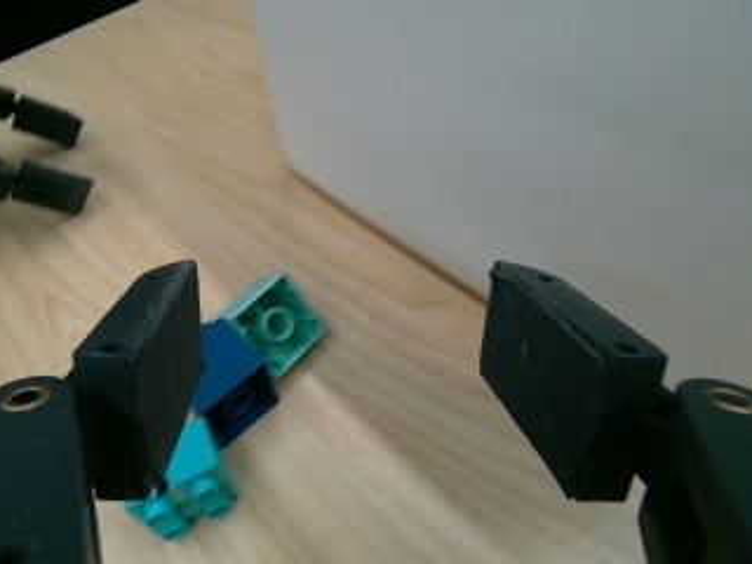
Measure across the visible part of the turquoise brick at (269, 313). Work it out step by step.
Actual size ≈ 3.4 cm
Edge pixels: (248, 290), (303, 350)
Apparent size = √((303 - 248)² + (350 - 290)²) = 81 px
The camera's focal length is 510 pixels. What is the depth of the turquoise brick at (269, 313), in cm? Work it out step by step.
Depth = focal length · actual size / apparent size = 510 · 3.4 / 81 = 21.4 cm
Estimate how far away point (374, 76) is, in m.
0.19
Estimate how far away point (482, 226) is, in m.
0.19
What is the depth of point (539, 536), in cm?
16.3
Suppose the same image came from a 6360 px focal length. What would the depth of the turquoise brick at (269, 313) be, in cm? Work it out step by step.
Depth = focal length · actual size / apparent size = 6360 · 3.4 / 81 = 267.0 cm
